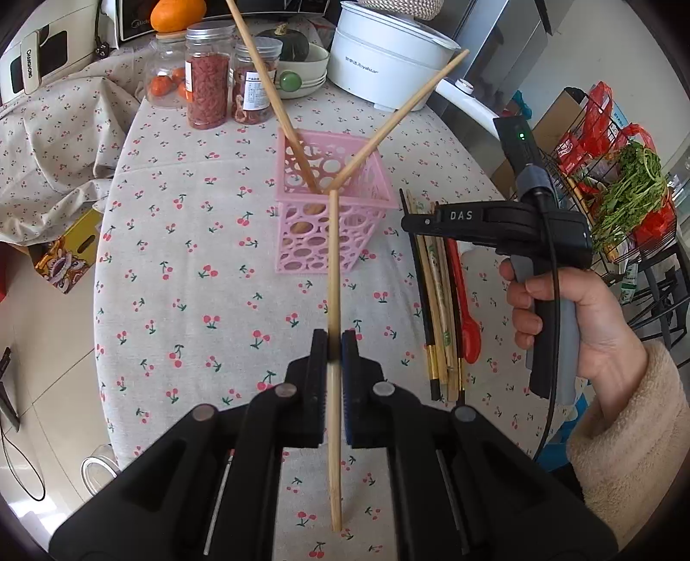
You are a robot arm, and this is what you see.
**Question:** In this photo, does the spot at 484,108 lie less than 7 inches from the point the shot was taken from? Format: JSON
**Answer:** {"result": false}

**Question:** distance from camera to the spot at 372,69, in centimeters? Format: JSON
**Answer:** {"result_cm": 34.2}

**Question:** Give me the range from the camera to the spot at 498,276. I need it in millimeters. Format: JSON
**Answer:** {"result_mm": 300}

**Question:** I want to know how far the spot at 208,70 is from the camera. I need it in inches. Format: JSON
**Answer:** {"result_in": 8.5}

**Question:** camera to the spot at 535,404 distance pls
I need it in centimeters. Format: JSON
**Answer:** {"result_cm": 22.3}

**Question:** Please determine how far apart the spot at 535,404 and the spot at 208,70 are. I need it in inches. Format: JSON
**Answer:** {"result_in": 21.9}

